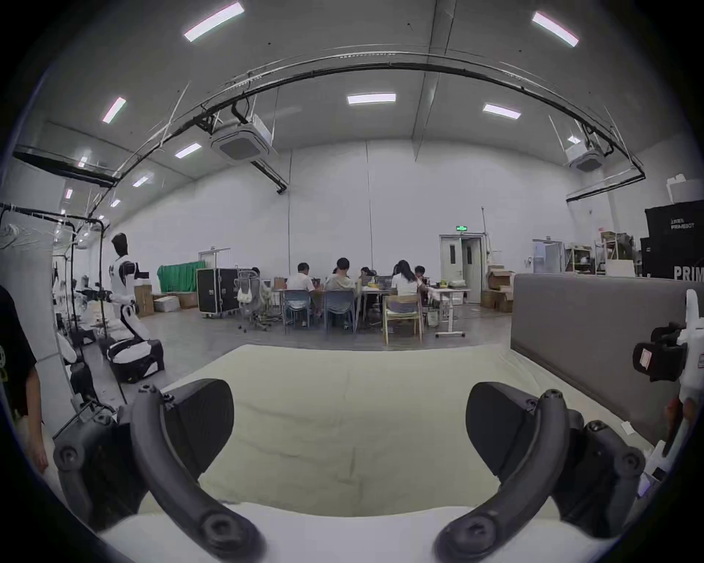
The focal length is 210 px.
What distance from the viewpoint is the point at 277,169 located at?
6.209 meters

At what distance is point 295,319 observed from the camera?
424.0 cm

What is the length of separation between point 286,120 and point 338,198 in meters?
2.876

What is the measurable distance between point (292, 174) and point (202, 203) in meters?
4.078

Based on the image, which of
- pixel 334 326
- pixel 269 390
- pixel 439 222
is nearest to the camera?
pixel 269 390

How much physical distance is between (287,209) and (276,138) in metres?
2.418

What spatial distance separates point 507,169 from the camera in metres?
5.259

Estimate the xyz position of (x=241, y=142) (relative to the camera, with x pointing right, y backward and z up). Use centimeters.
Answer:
(-182.0, -261.3, 230.4)

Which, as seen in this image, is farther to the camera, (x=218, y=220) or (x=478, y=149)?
(x=218, y=220)

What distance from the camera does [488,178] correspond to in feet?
17.724

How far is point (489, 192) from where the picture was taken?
5441 mm

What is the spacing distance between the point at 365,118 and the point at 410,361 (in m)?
6.223

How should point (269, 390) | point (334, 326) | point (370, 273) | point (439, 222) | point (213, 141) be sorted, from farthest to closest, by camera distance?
point (439, 222) → point (370, 273) → point (334, 326) → point (213, 141) → point (269, 390)

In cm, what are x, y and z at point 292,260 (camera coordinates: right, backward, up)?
(-186.8, -629.5, 70.3)

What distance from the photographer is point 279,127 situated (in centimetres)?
477.3

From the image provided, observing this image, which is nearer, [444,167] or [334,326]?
[334,326]

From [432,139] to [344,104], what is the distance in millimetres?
3193

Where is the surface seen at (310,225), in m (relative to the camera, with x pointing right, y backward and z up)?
(-1.280, -6.169, 1.752)

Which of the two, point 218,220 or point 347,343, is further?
point 218,220

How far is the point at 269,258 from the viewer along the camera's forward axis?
20.957ft

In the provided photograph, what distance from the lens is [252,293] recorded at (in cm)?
340.1

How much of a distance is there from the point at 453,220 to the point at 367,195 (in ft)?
8.913

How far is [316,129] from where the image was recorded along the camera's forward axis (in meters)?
5.137
